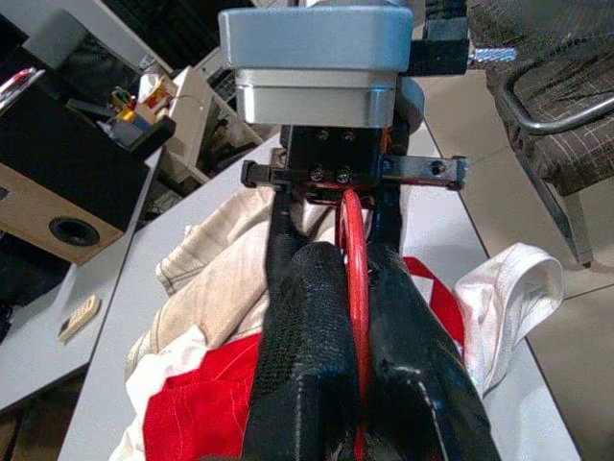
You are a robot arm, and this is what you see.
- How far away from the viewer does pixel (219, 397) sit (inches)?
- About 13.5 inches.
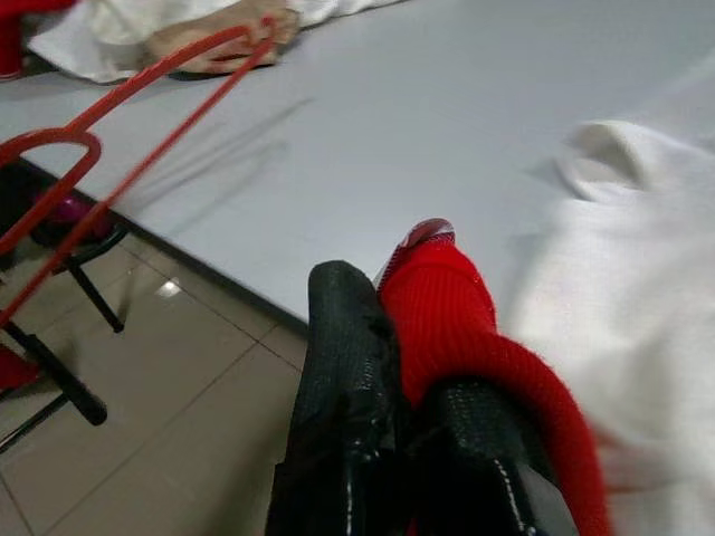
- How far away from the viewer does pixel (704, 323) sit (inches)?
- About 5.8 inches.
